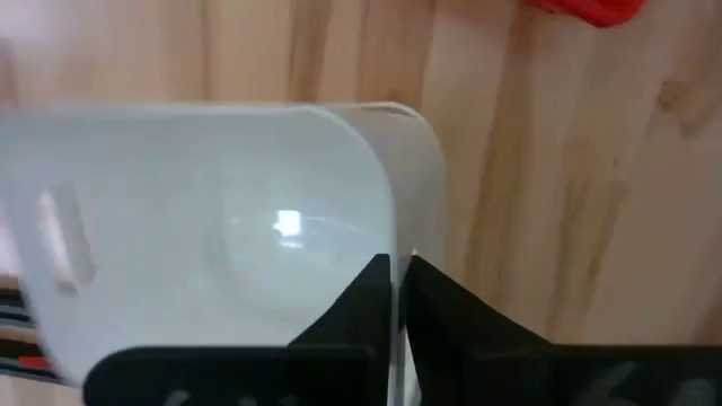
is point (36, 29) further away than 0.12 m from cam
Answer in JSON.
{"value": true}
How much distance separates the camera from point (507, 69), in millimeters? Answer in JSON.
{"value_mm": 232}
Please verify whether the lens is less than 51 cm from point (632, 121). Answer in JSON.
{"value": true}
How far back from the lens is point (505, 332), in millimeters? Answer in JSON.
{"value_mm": 62}
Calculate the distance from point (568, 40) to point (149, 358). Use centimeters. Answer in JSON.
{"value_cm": 26.5}
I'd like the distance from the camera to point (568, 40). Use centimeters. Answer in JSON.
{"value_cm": 22.3}
